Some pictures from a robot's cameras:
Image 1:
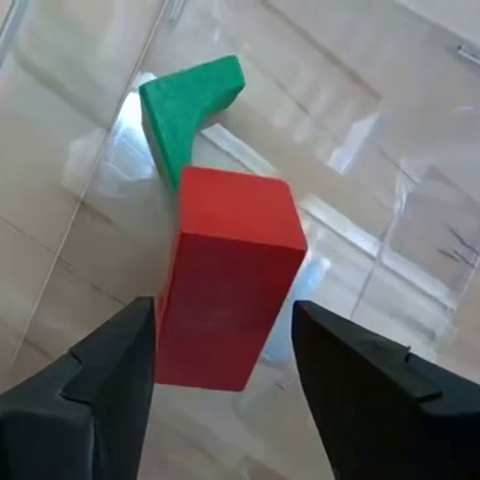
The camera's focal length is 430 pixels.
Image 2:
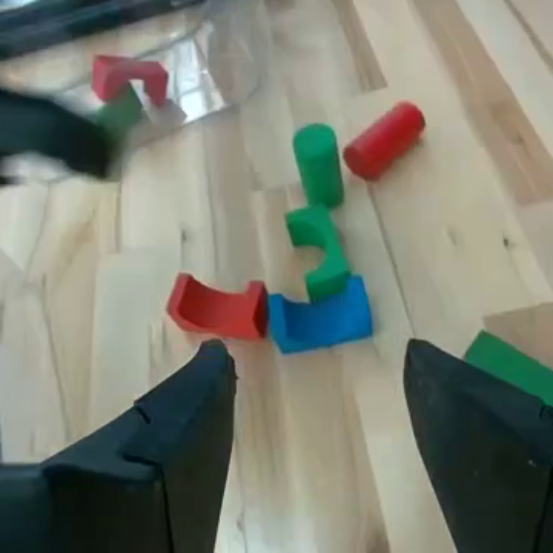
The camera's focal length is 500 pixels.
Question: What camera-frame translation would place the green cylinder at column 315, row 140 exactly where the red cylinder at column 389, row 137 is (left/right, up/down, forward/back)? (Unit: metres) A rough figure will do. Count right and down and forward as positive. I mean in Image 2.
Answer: (0.06, -0.01, 0.04)

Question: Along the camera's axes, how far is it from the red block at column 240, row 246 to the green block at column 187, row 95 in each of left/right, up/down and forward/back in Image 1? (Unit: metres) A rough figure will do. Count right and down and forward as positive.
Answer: (-0.01, -0.04, 0.02)

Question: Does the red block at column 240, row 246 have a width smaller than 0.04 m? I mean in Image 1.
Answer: yes

